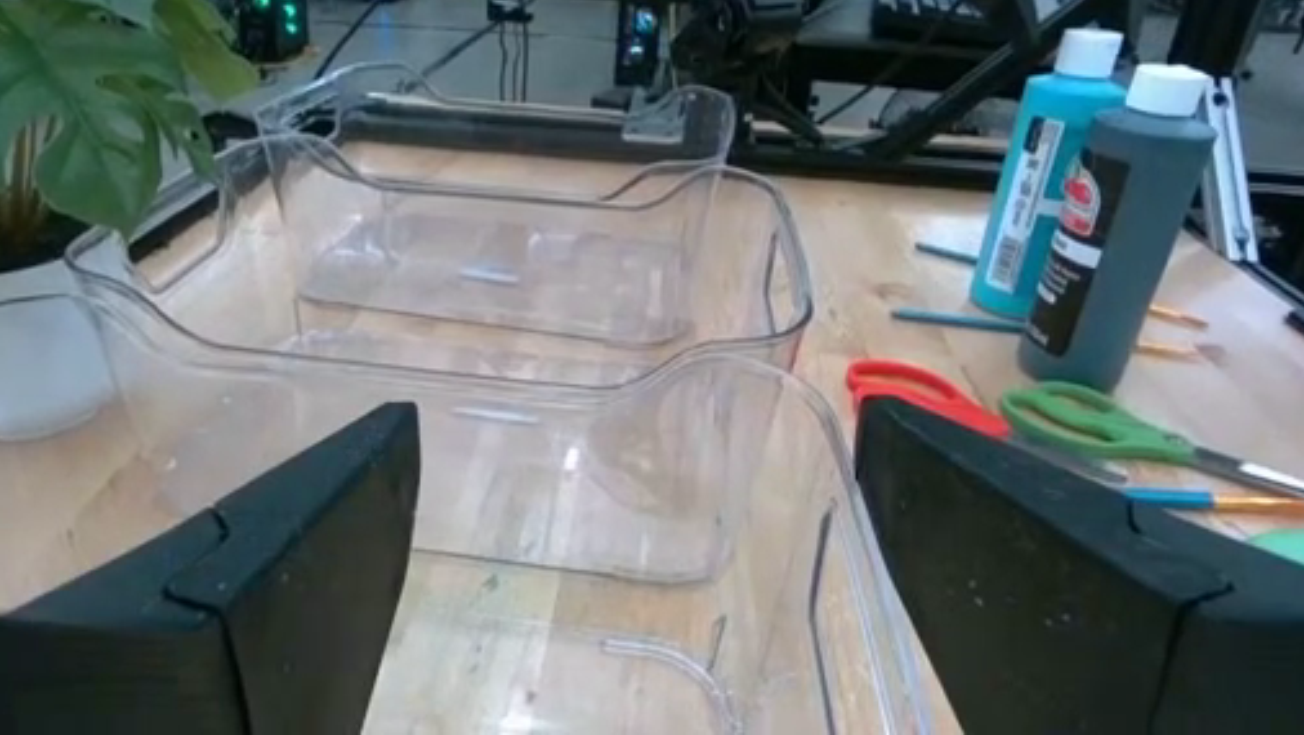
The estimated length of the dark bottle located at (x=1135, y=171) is 157 millimeters.
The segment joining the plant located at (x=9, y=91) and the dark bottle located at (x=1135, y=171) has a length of 445 millimeters.
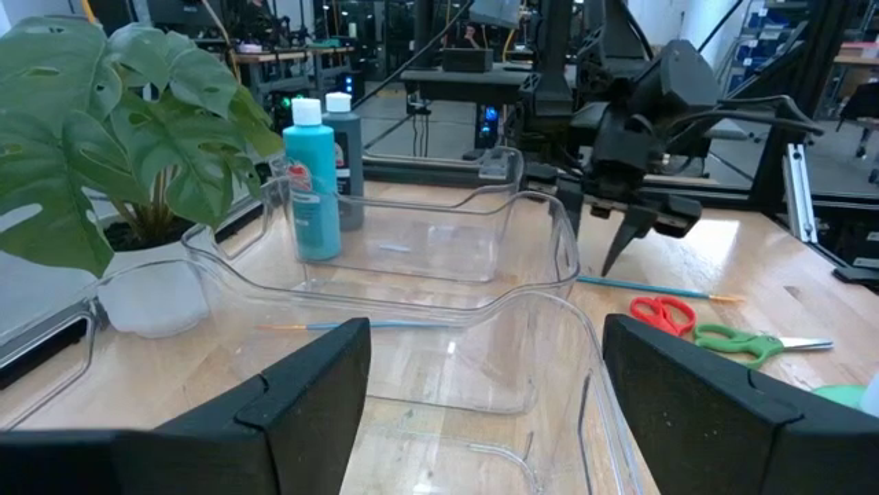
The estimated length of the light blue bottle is 164 millimeters.
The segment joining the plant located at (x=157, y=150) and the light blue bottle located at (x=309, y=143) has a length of 183 millimeters.
